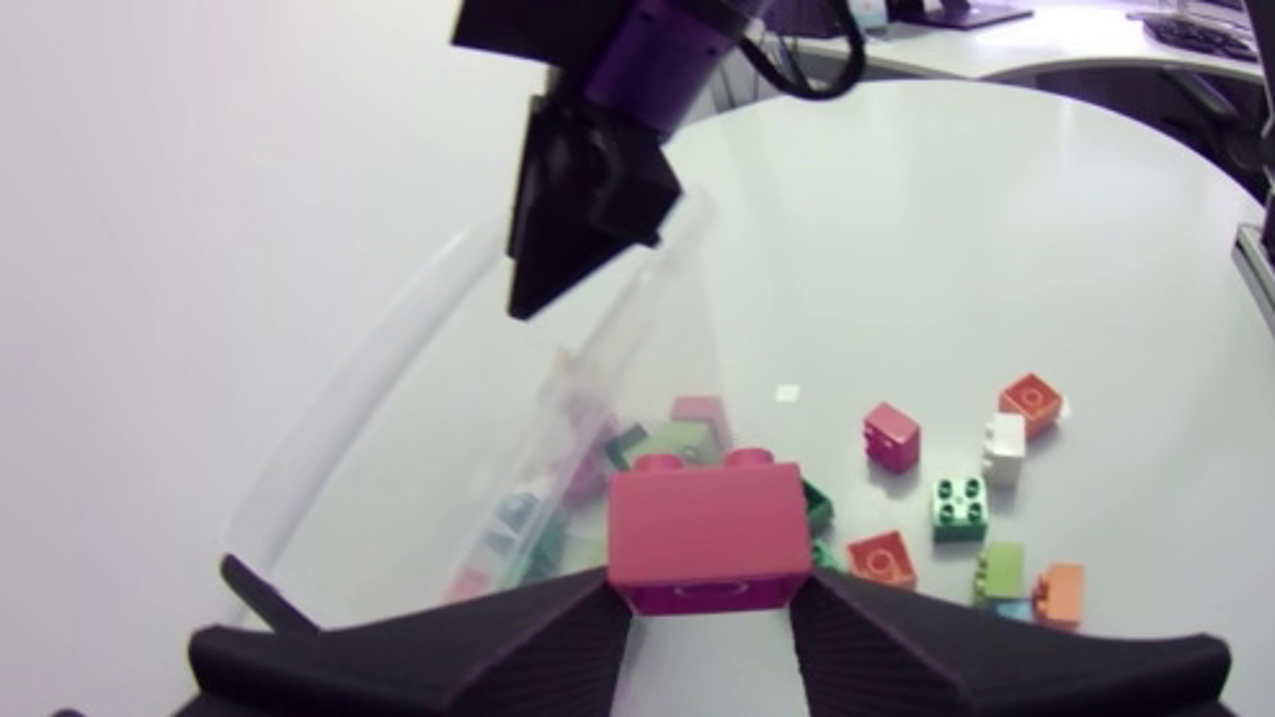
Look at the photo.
Q1. Let's figure out how wide the red duplo brick is.
A1. Roughly 0.034 m.

Q2. How far is the container located at (463, 362) to the red duplo brick located at (711, 527)?
A2. Roughly 0.313 m.

Q3. In this picture, how far from the camera is the red duplo brick?
A3. Roughly 0.099 m.

